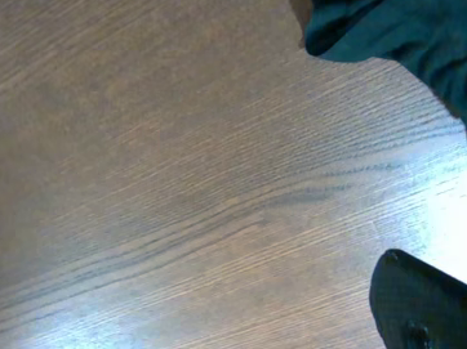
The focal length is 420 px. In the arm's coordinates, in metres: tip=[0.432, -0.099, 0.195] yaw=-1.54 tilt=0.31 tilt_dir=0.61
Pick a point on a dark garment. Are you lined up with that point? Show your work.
Dark garment: at (439, 1)
Where the gripper would land: (229, 118)
Offset right in the picture ≈ 0.121 m
Offset up in the picture ≈ 0.076 m
Picture right, in the arm's axes = (cos(yaw), sin(yaw)) = (cos(-1.54), sin(-1.54)) = (0.031, -1.000)
Picture up, in the arm's axes = (-sin(yaw), cos(yaw)) = (1.000, 0.031)
Move = offset right × picture right + offset up × picture up = 0.121 × (0.031, -1.000) + 0.076 × (1.000, 0.031) = (0.080, -0.119) m
New position = tip + move = (0.432, -0.099) + (0.080, -0.119) = (0.512, -0.218) m
Distance to move = √(0.080² + (-0.119)²) = 0.143 m
Lined up (within 0.02 m)? 0.143 ≥ 0.02, so no
